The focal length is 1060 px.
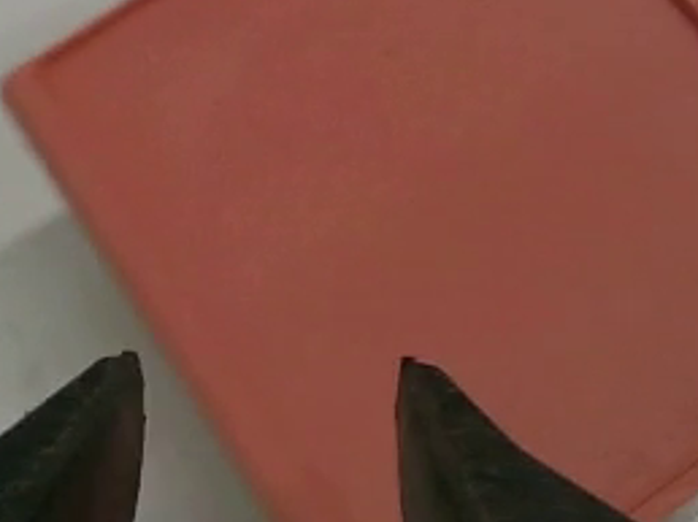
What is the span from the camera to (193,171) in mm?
291

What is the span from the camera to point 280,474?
26.8 cm

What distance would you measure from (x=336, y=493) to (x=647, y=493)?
7.7cm

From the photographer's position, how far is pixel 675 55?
29.6cm

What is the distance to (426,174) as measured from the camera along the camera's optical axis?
28.9 cm

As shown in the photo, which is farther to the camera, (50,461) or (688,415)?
(688,415)

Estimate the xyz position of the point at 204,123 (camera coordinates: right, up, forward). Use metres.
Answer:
(-0.041, 0.039, 0.295)

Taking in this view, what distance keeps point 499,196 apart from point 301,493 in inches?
3.72

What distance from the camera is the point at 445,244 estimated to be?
284mm

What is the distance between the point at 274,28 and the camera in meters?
0.30

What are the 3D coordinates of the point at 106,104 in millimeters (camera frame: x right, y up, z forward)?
(-68, 44, 297)

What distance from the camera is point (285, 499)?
267mm

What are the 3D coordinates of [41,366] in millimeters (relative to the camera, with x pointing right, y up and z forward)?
(-125, -43, 428)

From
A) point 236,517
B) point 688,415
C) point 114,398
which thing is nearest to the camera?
point 114,398

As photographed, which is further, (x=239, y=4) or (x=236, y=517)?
(x=236, y=517)

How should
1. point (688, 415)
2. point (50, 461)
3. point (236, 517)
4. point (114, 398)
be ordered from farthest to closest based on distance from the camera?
1. point (236, 517)
2. point (688, 415)
3. point (114, 398)
4. point (50, 461)

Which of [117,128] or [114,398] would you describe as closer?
[114,398]

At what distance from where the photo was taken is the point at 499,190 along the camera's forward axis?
0.29 meters

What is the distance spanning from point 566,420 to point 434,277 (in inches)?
1.97

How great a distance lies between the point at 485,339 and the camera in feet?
0.91

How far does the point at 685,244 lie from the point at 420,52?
8.9cm

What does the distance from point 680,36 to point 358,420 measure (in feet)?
0.46

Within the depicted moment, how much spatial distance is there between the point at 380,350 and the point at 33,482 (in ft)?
0.60
